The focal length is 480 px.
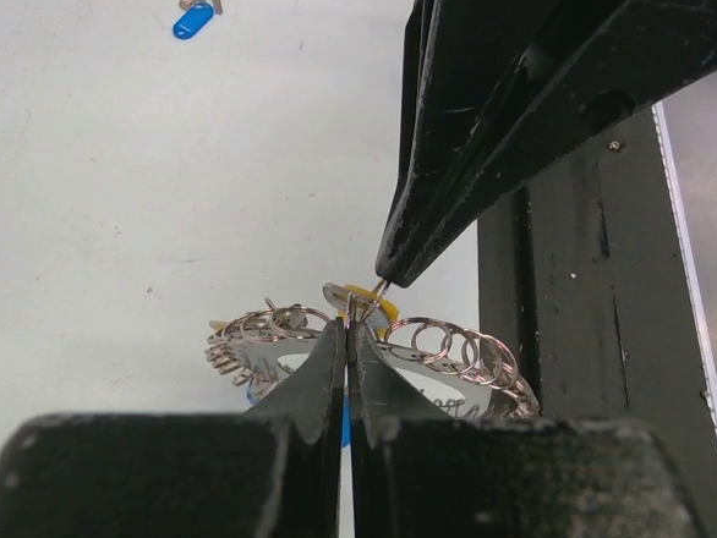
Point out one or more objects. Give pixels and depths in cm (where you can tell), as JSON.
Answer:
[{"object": "yellow-capped key", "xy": [370, 301], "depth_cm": 16.3}, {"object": "keyring", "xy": [458, 350]}]

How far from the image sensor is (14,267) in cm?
36.0

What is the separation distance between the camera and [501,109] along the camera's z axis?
0.311 feet

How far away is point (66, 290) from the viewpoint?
0.354 meters

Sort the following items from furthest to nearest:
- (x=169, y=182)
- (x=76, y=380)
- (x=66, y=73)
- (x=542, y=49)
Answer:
(x=66, y=73) → (x=169, y=182) → (x=76, y=380) → (x=542, y=49)

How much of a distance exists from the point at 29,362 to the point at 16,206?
0.135 meters

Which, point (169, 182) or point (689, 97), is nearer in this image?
point (169, 182)

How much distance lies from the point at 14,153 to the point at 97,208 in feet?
0.321

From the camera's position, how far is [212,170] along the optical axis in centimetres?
39.7

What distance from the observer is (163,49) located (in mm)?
448

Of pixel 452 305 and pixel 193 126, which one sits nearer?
pixel 452 305

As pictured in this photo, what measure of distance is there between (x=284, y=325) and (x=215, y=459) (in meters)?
0.152

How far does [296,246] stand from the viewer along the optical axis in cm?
37.2

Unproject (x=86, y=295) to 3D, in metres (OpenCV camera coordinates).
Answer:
(-0.204, 0.020, 0.353)

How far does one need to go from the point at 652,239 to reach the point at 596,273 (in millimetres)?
59

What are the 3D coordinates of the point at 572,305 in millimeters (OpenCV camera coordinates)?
(159, 27, 357)

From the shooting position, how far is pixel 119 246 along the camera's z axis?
0.369 meters

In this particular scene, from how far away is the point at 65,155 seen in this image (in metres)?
0.400
